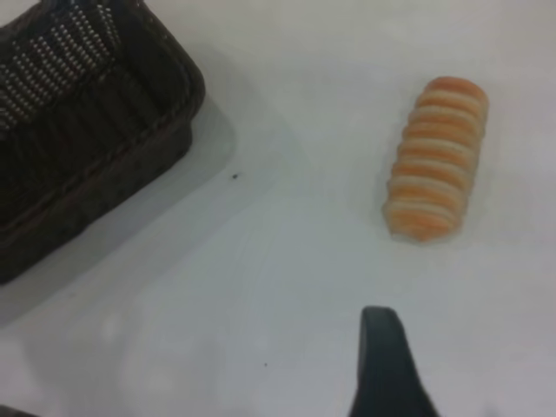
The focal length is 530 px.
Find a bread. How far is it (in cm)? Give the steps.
Location: (434, 155)
Edge pixels: (414, 241), (460, 78)
Size in pixels = sqrt((460 - 414)^2 + (241 - 78)^2) = 169 px
Physical size: about 14.4 cm
Depth = focal length * physical size / size in pixels = 530 * 14.4 / 169 = 45.2 cm
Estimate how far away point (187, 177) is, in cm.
50.5
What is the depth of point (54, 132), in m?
0.536
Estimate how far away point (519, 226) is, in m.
0.428
